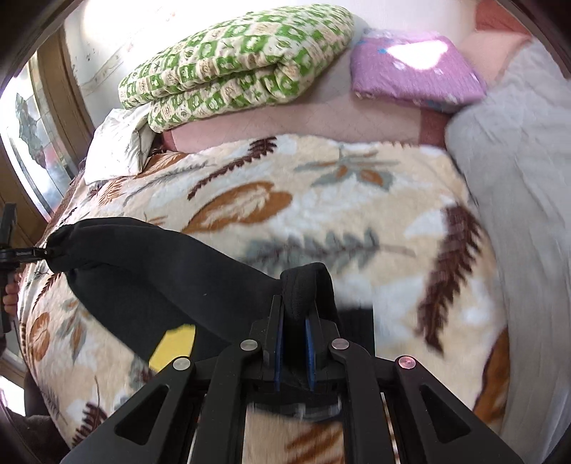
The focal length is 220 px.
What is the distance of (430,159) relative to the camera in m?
0.305

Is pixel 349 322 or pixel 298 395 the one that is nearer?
pixel 298 395

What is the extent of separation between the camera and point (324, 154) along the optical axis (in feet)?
1.200

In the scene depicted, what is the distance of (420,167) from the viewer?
300mm

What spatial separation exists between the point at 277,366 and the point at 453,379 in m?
0.159

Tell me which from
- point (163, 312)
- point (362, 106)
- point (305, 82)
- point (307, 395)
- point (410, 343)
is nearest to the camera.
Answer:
point (307, 395)

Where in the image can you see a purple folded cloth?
[414, 71]

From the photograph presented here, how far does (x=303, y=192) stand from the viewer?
0.984 feet

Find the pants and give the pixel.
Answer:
(153, 278)

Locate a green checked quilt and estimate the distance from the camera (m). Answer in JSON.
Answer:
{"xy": [236, 68], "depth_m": 0.264}

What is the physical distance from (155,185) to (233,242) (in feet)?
1.059

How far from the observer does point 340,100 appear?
1.120ft

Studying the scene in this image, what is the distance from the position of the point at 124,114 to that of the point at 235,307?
35.84 inches

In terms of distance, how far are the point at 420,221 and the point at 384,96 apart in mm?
244

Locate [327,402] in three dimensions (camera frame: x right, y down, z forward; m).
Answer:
(0.025, 0.108, 0.123)

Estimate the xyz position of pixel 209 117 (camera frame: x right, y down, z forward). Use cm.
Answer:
(-19.6, -30.7, 43.4)

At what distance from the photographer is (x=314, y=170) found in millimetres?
336

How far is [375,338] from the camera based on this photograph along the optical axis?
0.520ft

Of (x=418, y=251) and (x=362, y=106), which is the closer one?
(x=418, y=251)

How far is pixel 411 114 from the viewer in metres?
0.313

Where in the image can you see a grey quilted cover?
[518,214]
